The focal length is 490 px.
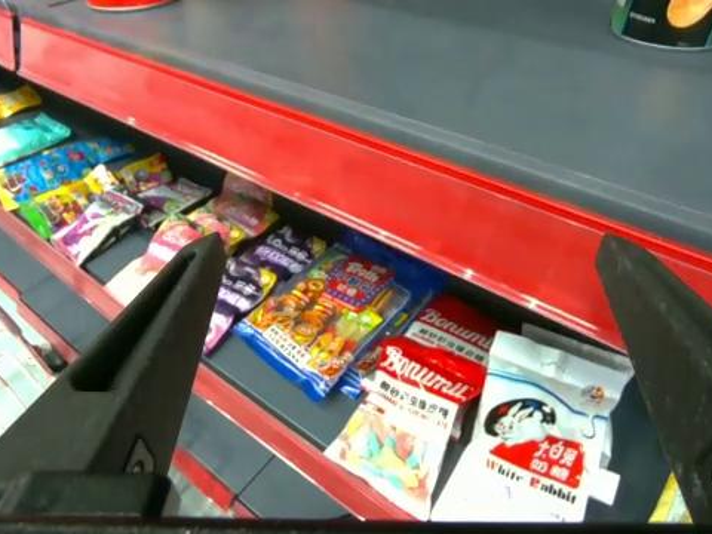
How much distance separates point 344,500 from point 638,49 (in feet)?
1.60

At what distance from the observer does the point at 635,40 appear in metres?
0.27

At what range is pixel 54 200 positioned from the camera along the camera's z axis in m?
0.88

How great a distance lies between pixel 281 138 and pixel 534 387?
1.367ft

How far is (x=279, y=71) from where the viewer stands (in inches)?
9.91

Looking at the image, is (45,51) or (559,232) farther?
(45,51)

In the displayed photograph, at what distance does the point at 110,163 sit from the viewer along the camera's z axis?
3.259 ft

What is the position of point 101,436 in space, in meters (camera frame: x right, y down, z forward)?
(-0.036, 0.024, 0.071)

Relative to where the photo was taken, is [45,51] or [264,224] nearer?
[45,51]

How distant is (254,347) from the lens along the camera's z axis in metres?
0.63

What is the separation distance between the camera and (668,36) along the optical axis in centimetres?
26.0

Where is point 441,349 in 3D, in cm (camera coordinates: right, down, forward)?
(10.3, 9.8, 58.0)

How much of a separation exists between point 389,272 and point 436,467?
278 millimetres

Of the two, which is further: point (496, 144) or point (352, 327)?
point (352, 327)

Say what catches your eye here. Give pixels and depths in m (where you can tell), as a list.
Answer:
- red-edged shelf (343, 141): 0.214 m
- dark can (678, 15)
- candy bags (321, 304): 0.656 m

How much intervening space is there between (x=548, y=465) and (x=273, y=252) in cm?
48.3

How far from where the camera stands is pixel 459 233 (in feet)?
0.62

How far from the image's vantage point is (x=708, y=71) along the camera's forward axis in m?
0.24
